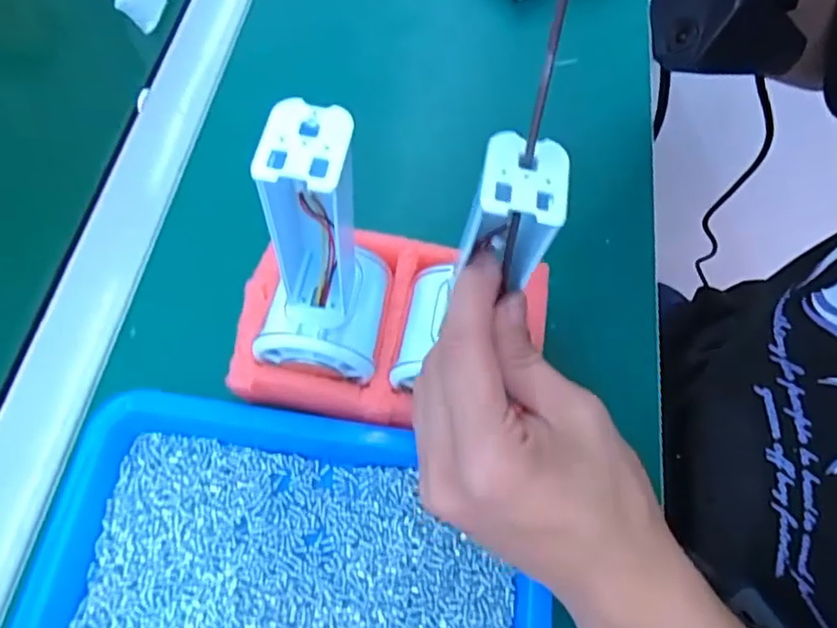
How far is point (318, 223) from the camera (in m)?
0.208
